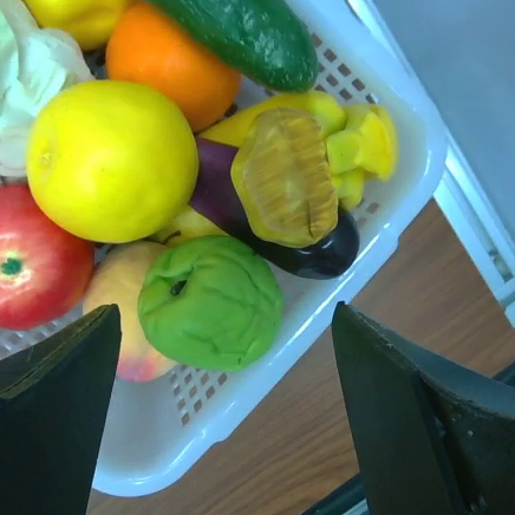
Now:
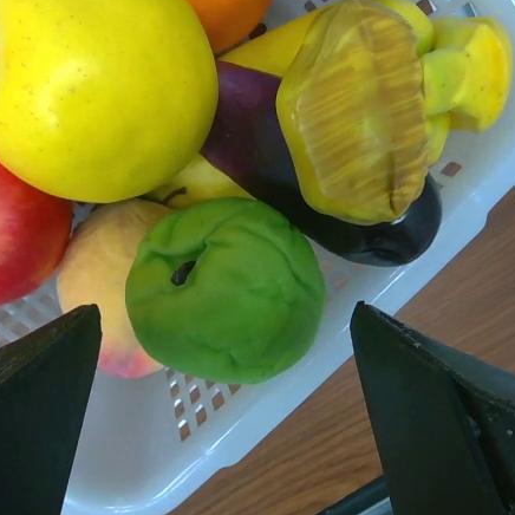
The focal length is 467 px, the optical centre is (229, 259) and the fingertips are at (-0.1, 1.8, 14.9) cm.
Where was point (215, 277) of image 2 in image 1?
[201, 289]
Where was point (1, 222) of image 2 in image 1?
[48, 259]
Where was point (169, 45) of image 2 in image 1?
[164, 137]
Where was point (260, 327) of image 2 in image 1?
[232, 322]
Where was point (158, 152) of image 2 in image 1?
[158, 206]
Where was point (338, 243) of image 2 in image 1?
[288, 264]
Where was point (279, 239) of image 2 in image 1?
[244, 261]
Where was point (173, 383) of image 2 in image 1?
[175, 385]
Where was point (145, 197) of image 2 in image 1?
[150, 239]
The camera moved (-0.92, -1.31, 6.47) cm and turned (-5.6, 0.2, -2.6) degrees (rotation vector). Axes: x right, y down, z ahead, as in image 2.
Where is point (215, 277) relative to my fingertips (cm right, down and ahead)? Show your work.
Match in image 1: (201, 289)
Lens distortion: small
With the camera's turn undone = (201, 289) rotated by (5.6, -0.2, 2.6) degrees = (199, 242)
Shift in y = 242 - 277 = -35 px
Pixels from centre = 242 - 259 = -17 px
Depth = (focal length · move down - pixels from centre · move ahead) / shift = (467 · (-1.31) - (-17) · 6.47) / (-35) = (-611.77 - (-109.99)) / (-35) = -501.78 / (-35) = 14.3 cm
Right of the camera = (x - centre x) · depth / focal length = (215 - 229) · 14.3 / 467 = -0.4 cm
Down from the camera = (y - centre y) · depth / focal length = (277 - 259) · 14.3 / 467 = 0.6 cm
Offset = (right, down, depth) - fingertips = (-0.4, 0.6, 14.3) - (-0.1, 1.8, 14.9) = (-0.3, -1.2, -0.6) cm
Would closing now pinch that exact spot? maybe
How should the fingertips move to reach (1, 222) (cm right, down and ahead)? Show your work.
Match in image 1: (48, 259)
Lens distortion: small
With the camera's turn undone = (48, 259) rotated by (5.6, -0.2, 2.6) degrees = (46, 205)
Shift in x = 46 - 1 = 45 px
Pixels from centre = 46 - 229 = -183 px
Depth = (focal length · move right - pixels from centre · move ahead) / shift = (467 · (-0.92) - (-183) · 6.47) / 45 = (-429.64 - (-1184.01)) / 45 = 754.37 / 45 = 16.8 cm
Right of the camera = (x - centre x) · depth / focal length = (1 - 229) · 16.8 / 467 = -8.2 cm
Down from the camera = (y - centre y) · depth / focal length = (222 - 259) · 16.8 / 467 = -1.3 cm
Offset = (right, down, depth) - fingertips = (-8.2, -1.3, 16.8) - (-0.1, 1.8, 14.9) = (-8.1, -3.1, 1.9) cm
Would closing now pinch that exact spot? no
